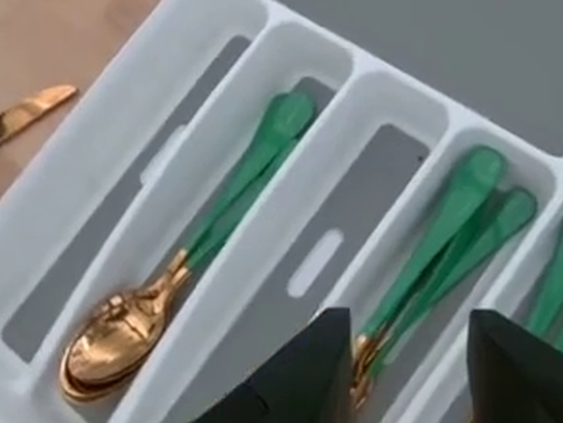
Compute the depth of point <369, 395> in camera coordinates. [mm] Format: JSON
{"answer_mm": 302}
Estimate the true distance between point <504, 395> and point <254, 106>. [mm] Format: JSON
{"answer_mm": 298}
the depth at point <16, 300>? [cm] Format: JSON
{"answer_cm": 38.1}
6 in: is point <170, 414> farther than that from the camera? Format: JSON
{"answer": true}
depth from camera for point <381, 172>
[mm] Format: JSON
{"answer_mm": 340}
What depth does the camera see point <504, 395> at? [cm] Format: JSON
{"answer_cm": 8.3}
